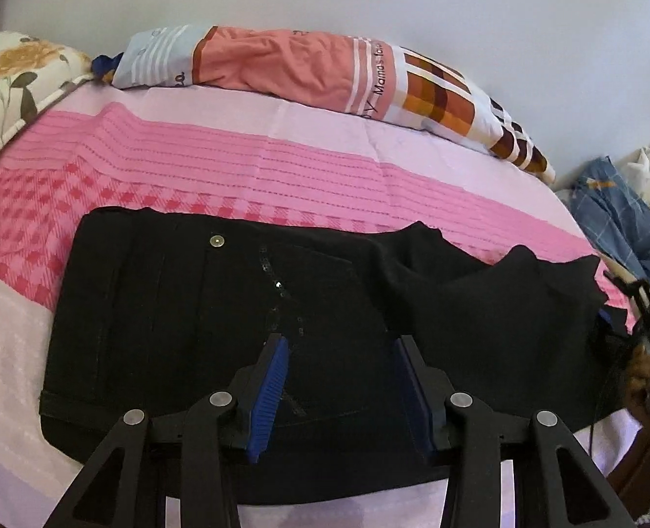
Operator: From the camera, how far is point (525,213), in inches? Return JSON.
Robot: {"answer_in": 18.2}
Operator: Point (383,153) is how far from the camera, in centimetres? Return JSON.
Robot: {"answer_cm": 41.5}
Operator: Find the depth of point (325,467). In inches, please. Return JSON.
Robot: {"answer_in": 5.6}
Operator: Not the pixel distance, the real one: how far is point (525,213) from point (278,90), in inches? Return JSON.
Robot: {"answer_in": 19.4}
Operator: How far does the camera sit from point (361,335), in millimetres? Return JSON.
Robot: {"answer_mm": 200}
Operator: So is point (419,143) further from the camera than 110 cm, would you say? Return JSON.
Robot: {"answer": false}
